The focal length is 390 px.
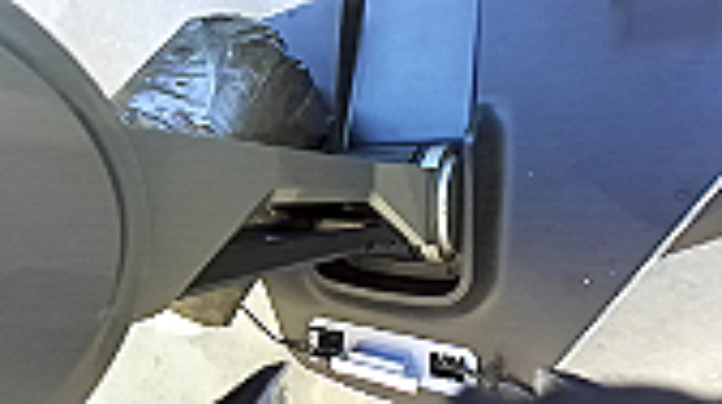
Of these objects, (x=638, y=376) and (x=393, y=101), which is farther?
(x=638, y=376)

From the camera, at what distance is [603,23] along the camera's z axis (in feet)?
1.217

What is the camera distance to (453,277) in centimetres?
41.4

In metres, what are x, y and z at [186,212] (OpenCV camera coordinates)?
(-0.071, 0.004, 0.160)

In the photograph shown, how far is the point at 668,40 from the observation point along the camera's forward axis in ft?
1.147

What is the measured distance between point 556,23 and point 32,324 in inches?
17.90

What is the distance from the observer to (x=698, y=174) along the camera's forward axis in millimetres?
333

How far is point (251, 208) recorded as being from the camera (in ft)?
0.616

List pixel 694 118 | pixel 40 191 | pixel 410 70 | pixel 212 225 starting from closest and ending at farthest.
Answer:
pixel 40 191 → pixel 212 225 → pixel 694 118 → pixel 410 70

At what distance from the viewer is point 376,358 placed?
1.567 ft

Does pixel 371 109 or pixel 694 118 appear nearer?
pixel 694 118

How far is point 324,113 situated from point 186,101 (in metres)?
0.161

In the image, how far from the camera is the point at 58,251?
115mm

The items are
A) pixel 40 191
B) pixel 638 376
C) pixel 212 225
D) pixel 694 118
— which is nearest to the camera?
pixel 40 191

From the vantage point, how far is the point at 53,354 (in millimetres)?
118

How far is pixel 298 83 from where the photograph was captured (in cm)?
39.7

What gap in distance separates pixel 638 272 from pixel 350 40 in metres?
0.434

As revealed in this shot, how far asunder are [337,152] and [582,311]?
13.22 inches

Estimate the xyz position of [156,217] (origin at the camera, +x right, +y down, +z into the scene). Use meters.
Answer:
(-0.077, 0.006, 0.148)

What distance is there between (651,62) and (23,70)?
0.446 metres

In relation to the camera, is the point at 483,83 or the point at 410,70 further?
the point at 410,70

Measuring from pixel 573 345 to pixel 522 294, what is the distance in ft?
0.210

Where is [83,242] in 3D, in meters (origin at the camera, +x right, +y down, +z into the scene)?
(-0.085, 0.013, 0.120)
